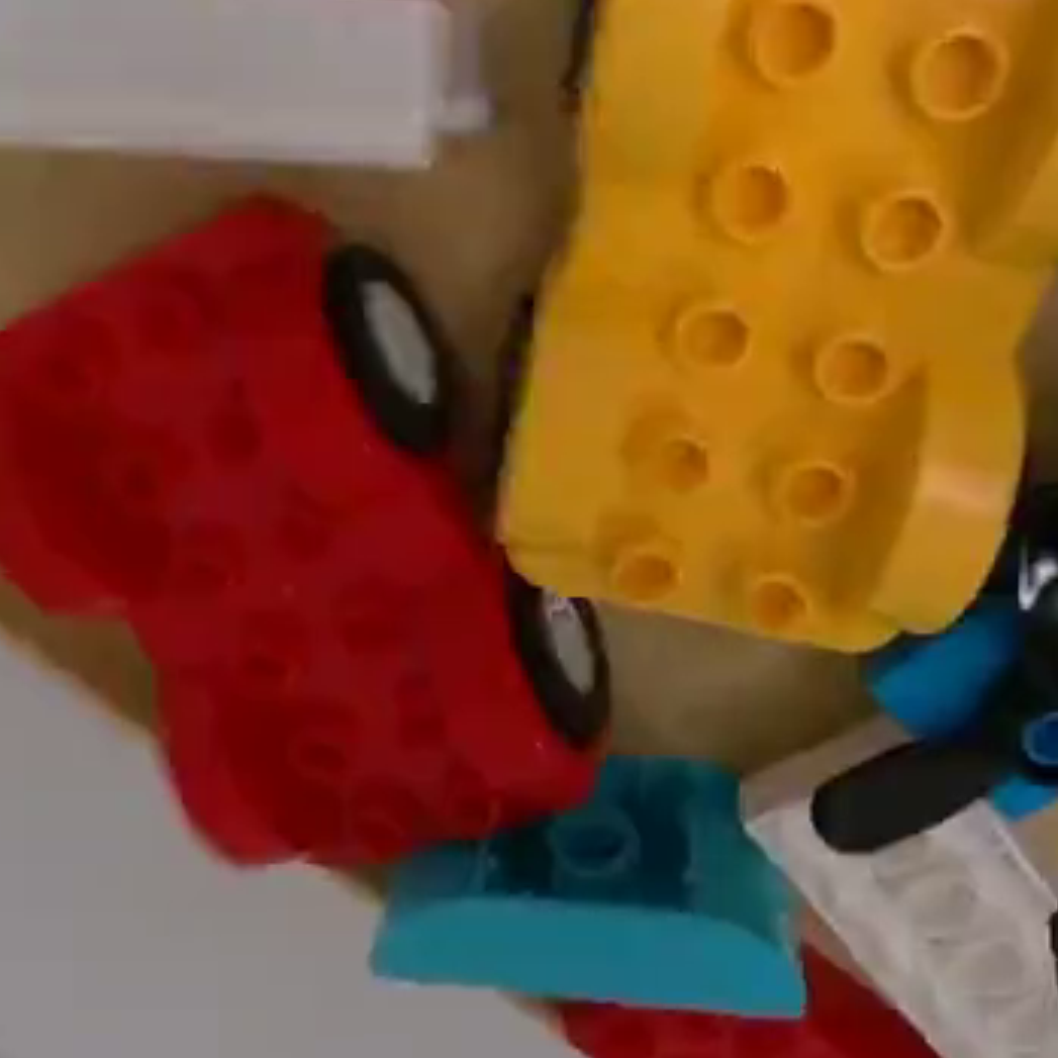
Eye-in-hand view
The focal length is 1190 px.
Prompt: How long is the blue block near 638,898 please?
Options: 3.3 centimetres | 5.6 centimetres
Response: 5.6 centimetres

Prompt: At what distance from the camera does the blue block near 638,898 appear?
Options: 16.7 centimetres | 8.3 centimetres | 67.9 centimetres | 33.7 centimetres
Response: 16.7 centimetres

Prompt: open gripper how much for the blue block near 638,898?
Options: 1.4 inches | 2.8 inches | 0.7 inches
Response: 1.4 inches

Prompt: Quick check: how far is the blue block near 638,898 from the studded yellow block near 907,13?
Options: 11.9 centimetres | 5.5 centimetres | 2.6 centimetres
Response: 11.9 centimetres

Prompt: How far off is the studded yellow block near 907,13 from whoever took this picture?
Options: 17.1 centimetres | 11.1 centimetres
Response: 11.1 centimetres

